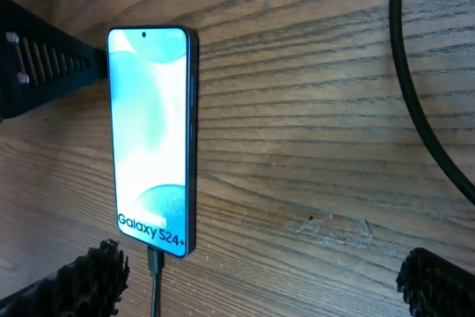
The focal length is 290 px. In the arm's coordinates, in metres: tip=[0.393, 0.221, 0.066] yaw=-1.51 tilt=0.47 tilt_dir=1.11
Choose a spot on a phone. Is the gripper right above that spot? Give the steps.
Phone: pixel (152, 54)
Where the gripper would land: (322, 195)
Error right in the image ≈ -0.113 m
Error up in the image ≈ 0.081 m
Image right, in the arm's axes = (cos(yaw), sin(yaw)) = (cos(-1.51), sin(-1.51)) = (0.061, -0.998)
Image up, in the arm's axes = (-sin(yaw), cos(yaw)) = (0.998, 0.061)
Move = error right × image right + error up × image up = -0.113 × (0.061, -0.998) + 0.081 × (0.998, 0.061) = (0.074, 0.118) m
Goal = tip + move = (0.393, 0.221) + (0.074, 0.118) = (0.467, 0.339) m
Distance to move = √(0.074² + 0.118²) = 0.139 m
Lined up (within 0.02 m)? 0.139 ≥ 0.02, so no
